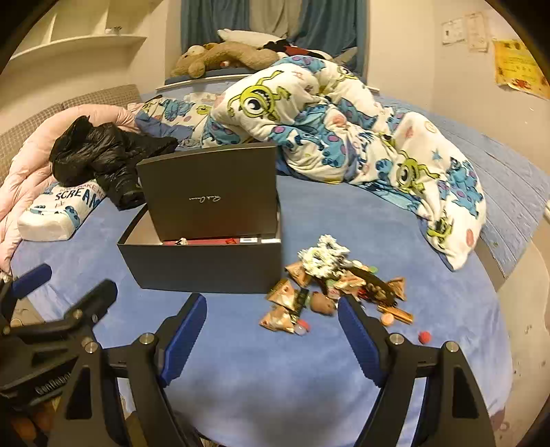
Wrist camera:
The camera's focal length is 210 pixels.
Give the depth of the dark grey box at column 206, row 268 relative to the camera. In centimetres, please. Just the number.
35.2

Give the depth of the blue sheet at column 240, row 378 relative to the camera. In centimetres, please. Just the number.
26.8

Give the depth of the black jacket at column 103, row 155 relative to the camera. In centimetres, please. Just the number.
61.7

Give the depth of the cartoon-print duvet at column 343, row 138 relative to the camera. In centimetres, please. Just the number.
73.0

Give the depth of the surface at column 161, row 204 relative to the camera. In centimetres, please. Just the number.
44.1

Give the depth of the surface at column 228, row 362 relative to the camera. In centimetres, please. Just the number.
28.8

